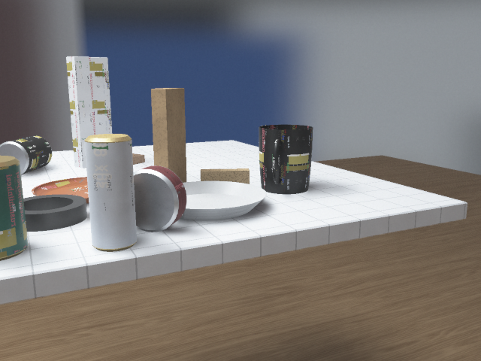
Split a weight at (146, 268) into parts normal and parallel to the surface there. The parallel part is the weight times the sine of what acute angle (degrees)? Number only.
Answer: 90
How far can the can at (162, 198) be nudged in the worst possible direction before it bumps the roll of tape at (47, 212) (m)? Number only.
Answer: 0.075
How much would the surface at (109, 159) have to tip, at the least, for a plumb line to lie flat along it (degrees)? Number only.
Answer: 0
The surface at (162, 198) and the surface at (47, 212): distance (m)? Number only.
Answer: 0.163
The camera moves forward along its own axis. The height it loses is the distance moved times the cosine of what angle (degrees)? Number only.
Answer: 78
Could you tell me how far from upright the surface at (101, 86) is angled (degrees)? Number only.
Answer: 0
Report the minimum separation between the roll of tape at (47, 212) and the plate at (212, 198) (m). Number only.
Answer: 0.089
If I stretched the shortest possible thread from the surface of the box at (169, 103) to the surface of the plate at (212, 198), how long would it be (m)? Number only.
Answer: 0.004
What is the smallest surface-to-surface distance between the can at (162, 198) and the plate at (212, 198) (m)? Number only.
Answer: 0.014
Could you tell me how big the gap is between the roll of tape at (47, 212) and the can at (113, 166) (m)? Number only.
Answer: 0.086
